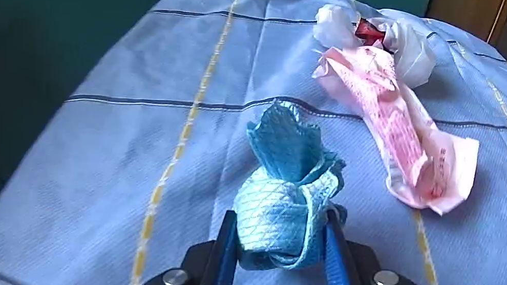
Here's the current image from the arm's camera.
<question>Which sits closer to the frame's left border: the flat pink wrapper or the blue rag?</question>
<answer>The blue rag.</answer>
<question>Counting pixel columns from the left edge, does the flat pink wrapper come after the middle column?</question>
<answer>Yes.</answer>
